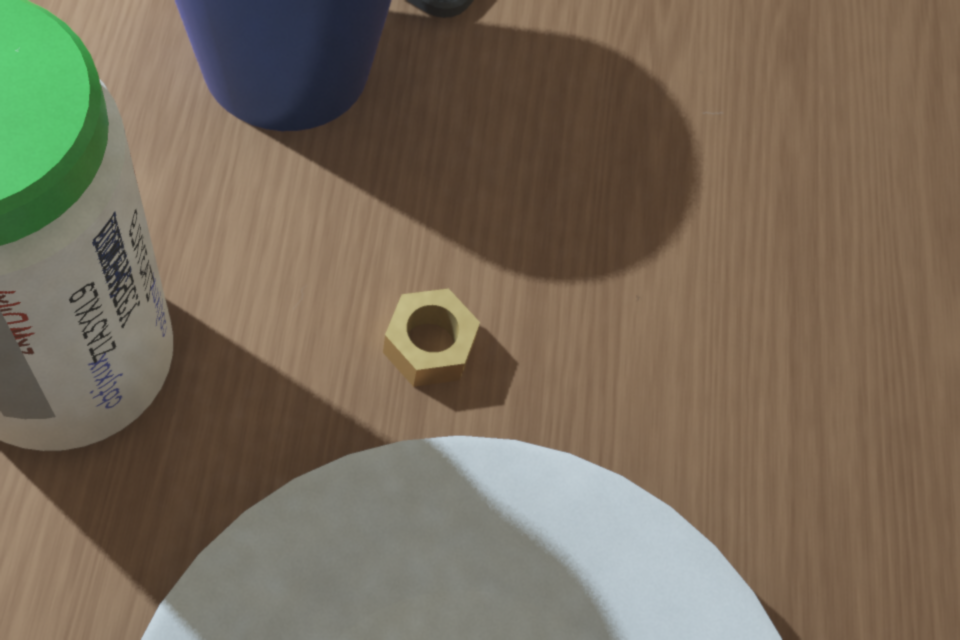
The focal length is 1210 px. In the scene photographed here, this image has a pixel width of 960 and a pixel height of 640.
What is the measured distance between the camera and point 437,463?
0.34 m

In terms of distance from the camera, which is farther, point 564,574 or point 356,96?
point 356,96

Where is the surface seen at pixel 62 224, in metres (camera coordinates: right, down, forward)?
(-0.089, -0.020, 0.257)

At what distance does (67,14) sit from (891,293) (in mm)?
300

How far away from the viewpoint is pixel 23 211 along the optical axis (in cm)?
24.3

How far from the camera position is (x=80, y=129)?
9.76 inches

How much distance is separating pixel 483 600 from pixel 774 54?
0.24 metres

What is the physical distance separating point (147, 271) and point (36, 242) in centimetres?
5.6

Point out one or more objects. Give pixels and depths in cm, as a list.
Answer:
- nut [440, 315]: 37.8 cm

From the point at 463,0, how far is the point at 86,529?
224mm

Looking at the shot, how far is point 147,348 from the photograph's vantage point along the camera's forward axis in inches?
13.02

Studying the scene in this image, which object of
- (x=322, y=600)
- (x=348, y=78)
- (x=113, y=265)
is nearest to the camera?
(x=113, y=265)

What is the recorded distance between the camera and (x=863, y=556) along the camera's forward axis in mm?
369

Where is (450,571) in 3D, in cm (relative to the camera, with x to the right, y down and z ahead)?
(-0.8, 7.2, 34.5)

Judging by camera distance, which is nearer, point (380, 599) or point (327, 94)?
point (380, 599)

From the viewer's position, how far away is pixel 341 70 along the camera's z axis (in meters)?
0.38

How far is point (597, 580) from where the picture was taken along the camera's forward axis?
345mm

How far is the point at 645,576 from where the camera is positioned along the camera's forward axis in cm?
34.3
